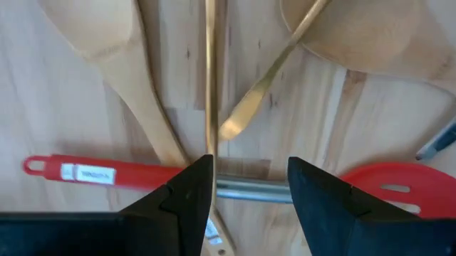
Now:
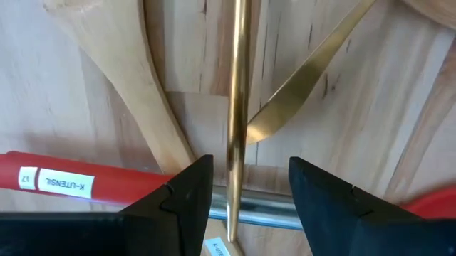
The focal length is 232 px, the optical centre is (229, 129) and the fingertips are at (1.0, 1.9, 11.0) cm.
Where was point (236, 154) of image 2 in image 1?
[212, 149]
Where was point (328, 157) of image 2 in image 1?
[278, 148]
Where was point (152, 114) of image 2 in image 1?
[154, 124]
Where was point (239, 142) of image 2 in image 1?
[214, 141]
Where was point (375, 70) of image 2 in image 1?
[302, 90]
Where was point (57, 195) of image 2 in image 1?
[89, 183]
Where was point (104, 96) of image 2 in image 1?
[120, 113]
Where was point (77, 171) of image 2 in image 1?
[102, 165]
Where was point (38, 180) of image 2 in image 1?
[75, 173]
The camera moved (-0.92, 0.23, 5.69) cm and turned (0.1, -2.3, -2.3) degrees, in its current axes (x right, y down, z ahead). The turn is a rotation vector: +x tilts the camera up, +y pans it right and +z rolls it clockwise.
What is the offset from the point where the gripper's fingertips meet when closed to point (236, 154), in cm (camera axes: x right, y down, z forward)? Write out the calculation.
In image 1: (212, 149)
Lens distortion: small, but the point shifts too little to triangulate reliably
Estimated depth ≈ 11.2 cm
Right of the camera = (x - centre x) × depth / focal length = (236 - 229) × 11.2 / 232 = 0.3 cm
Down from the camera = (y - centre y) × depth / focal length = (154 - 129) × 11.2 / 232 = 1.2 cm
From the fingertips = (right, down, depth) - fingertips = (0.3, 1.2, 11.2) - (1.0, 1.9, 11.0) = (-0.7, -0.7, 0.2) cm
Is that point where the fingertips would close? yes
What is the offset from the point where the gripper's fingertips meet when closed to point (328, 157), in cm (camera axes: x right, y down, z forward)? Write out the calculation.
In image 1: (278, 148)
Lens distortion: small
Without the rotation = (278, 148) rotated by (-0.1, 2.3, 2.3) degrees = (287, 151)
Disparity in x = 287 - 328 = -41 px
Pixels from centre = 287 - 229 = 58 px
Depth = (focal length × move right - pixels from centre × move ahead) / disparity = (232 × (-0.92) - 58 × 5.69) / (-41) = (-213.44 - 330.02) / (-41) = -543.46 / (-41) = 13.3 cm
Right of the camera = (x - centre x) × depth / focal length = (328 - 229) × 13.3 / 232 = 5.7 cm
Down from the camera = (y - centre y) × depth / focal length = (157 - 129) × 13.3 / 232 = 1.6 cm
From the fingertips = (right, down, depth) - fingertips = (5.7, 1.6, 13.3) - (1.0, 1.9, 11.0) = (4.7, -0.3, 2.3) cm
Is that point where the fingertips would close? no
